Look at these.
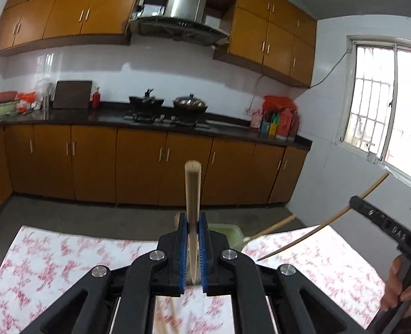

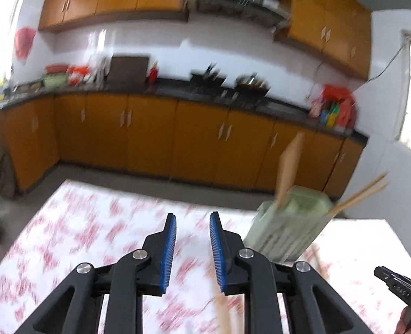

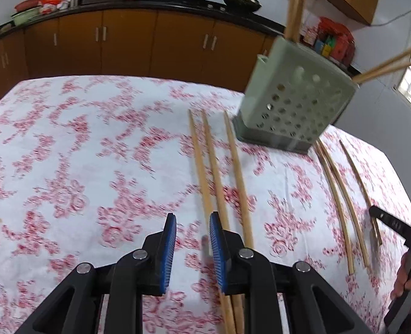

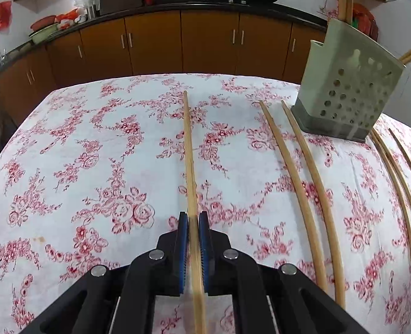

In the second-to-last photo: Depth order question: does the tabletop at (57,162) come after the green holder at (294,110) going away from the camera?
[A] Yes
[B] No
[B] No

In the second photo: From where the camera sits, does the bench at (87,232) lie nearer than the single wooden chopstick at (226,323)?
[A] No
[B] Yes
[A] No

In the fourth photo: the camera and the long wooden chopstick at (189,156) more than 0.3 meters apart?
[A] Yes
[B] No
[B] No

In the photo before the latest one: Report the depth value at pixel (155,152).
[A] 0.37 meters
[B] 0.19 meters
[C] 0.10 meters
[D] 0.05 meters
[B] 0.19 meters

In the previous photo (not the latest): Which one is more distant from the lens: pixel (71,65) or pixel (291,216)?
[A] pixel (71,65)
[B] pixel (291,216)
[A] pixel (71,65)

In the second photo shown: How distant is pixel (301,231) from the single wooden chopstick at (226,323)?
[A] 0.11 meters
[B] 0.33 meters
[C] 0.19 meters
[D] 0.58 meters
[C] 0.19 meters

